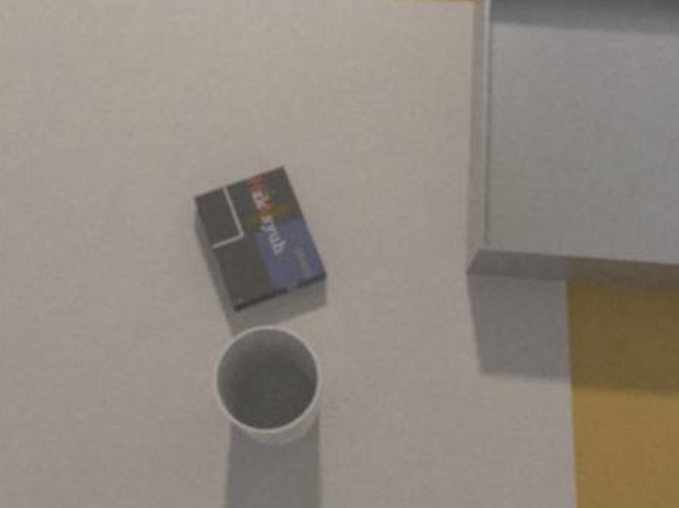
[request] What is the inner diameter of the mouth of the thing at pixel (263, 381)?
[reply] About 0.05 m
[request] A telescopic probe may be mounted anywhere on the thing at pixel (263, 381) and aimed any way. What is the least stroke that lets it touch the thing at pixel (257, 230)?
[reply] About 0.03 m
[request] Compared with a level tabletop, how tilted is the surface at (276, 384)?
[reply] About 0°
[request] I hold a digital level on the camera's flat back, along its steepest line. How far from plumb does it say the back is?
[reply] About 72°
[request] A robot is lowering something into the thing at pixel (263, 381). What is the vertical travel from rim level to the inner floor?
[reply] About 0.07 m
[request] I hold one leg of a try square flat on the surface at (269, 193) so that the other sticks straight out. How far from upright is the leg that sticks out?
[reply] About 0°
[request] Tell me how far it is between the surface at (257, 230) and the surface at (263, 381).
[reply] About 0.09 m
